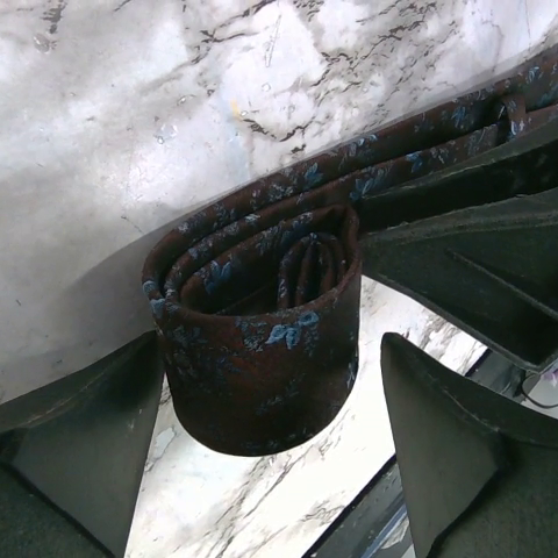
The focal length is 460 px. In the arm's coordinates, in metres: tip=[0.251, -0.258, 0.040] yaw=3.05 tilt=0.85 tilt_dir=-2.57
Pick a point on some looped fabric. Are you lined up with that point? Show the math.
Looped fabric: at (254, 284)
Where the gripper would land, going straight down: (271, 342)
Error right in the picture ≈ 0.003 m
Error up in the picture ≈ 0.016 m
Picture right, in the arm's axes = (cos(yaw), sin(yaw)) = (cos(3.05), sin(3.05)) = (-0.996, 0.091)
Picture up, in the arm's axes = (-sin(yaw), cos(yaw)) = (-0.091, -0.996)
Move = error right * picture right + error up * picture up = 0.003 * (-0.996, 0.091) + 0.016 * (-0.091, -0.996) = (-0.004, -0.016) m
Goal = tip + move = (0.251, -0.258) + (-0.004, -0.016) = (0.247, -0.274) m
Length of the move = sqrt((-0.004)^2 + (-0.016)^2) = 0.016 m
Lined up (within 0.02 m)? 0.016 < 0.02, so yes
